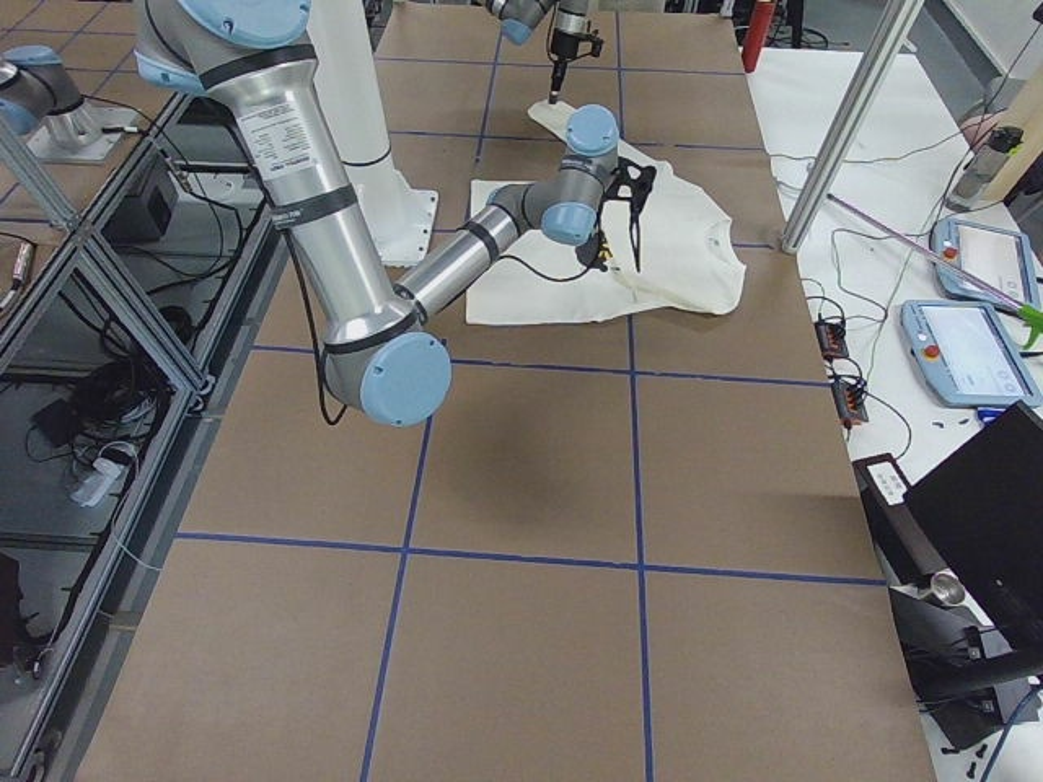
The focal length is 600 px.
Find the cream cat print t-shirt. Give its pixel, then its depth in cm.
(690, 258), 143.6 cm
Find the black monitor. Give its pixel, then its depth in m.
(978, 514), 0.877 m
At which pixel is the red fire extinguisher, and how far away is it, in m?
(758, 28), 2.003 m
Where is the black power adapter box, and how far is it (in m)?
(144, 217), 2.426 m
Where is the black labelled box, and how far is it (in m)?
(908, 548), 1.073 m
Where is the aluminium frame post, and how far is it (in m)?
(893, 26), 1.020 m
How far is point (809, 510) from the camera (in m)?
1.064
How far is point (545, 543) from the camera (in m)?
1.030
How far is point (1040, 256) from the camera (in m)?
1.605
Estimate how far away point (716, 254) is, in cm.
143.4
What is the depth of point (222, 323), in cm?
227.3
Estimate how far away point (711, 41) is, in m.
2.048
